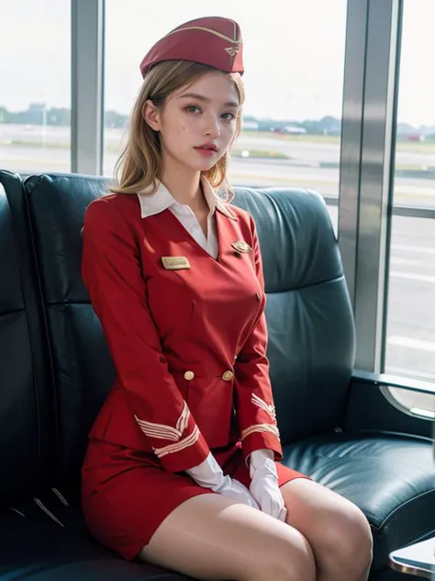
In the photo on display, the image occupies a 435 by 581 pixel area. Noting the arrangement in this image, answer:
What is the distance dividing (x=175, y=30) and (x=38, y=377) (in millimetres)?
849

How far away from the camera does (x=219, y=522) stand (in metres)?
1.75

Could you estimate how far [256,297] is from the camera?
2094mm

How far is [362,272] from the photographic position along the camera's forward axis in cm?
301

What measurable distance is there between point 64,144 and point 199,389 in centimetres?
186

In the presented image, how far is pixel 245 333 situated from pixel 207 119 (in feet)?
1.64

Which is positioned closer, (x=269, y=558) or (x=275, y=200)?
(x=269, y=558)

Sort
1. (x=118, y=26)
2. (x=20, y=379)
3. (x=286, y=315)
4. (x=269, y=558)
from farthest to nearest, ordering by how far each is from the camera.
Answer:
(x=118, y=26) > (x=286, y=315) > (x=20, y=379) > (x=269, y=558)

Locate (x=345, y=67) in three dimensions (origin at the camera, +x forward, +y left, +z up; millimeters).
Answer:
(2939, -414, 720)

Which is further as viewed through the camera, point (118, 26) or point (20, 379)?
point (118, 26)

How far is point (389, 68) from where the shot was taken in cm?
287

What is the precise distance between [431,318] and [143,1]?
156 centimetres

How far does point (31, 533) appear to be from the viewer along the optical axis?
1.91 metres

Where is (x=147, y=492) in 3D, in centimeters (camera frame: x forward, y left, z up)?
(183, 14, -41)

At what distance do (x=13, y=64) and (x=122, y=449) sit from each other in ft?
7.23

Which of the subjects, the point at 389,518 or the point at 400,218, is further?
the point at 400,218

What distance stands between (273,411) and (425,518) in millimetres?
503

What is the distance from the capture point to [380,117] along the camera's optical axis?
289 centimetres

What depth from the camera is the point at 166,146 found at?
6.87 ft

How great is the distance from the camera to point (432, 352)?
9.92 feet

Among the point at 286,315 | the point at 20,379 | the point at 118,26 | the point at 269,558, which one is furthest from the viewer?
the point at 118,26

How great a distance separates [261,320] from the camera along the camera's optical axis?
219 cm

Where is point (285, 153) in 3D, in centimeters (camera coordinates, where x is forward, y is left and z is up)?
(320, -24, 48)
